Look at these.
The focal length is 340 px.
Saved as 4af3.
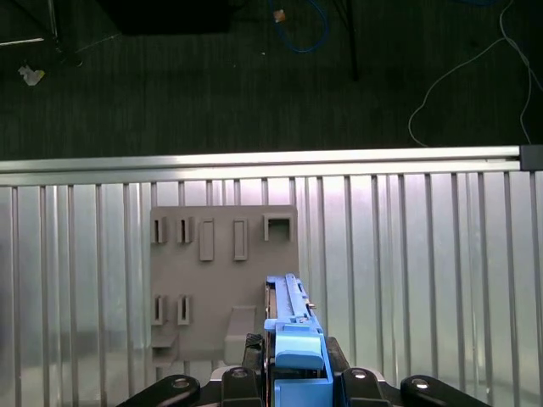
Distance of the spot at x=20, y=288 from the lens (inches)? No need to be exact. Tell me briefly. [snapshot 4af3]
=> Approximately 19 inches.
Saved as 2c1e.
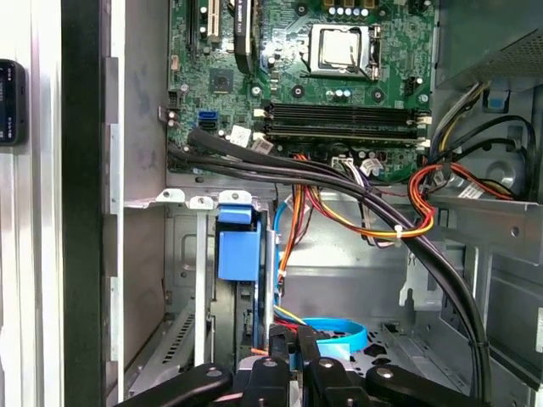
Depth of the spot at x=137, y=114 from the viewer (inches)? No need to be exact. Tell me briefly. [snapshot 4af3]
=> I'd say 50 inches.
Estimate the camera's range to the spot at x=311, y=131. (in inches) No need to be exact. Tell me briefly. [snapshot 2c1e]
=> Maybe 12 inches.
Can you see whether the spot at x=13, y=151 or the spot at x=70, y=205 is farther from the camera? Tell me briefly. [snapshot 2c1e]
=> The spot at x=13, y=151 is more distant.
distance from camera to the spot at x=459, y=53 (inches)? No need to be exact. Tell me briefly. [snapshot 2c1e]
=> Roughly 11 inches.
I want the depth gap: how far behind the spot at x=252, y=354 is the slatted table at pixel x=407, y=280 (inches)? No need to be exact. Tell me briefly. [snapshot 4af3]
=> The slatted table at pixel x=407, y=280 is 14 inches farther back.
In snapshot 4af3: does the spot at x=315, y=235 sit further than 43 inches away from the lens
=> Nope.
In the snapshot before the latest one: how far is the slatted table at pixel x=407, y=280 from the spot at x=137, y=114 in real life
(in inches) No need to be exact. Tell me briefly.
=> Estimated: 46 inches.
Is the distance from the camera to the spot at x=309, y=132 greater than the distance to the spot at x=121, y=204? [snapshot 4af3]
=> Yep.
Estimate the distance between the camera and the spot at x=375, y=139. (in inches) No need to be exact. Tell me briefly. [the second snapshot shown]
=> Its depth is about 11 inches.
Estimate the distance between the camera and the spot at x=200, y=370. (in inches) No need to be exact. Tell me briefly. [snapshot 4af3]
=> 19 inches.
